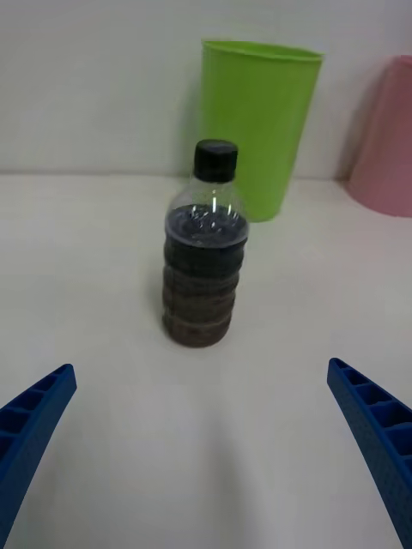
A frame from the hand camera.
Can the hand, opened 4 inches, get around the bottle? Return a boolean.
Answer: True
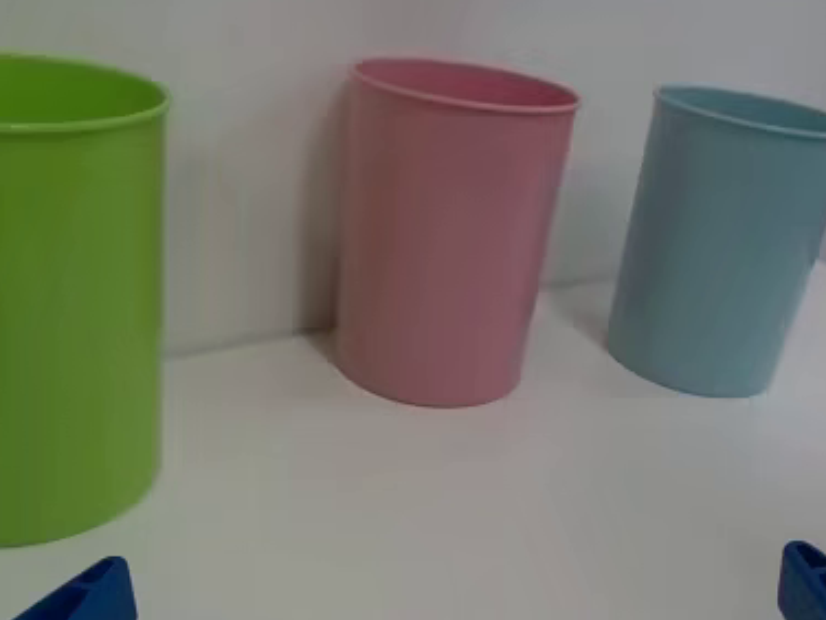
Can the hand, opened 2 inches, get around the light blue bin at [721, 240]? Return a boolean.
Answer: False
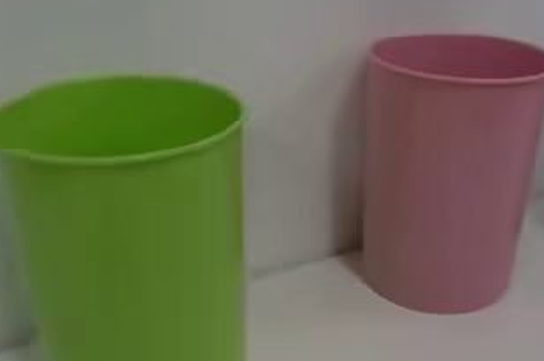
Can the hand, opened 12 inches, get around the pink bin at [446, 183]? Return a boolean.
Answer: True
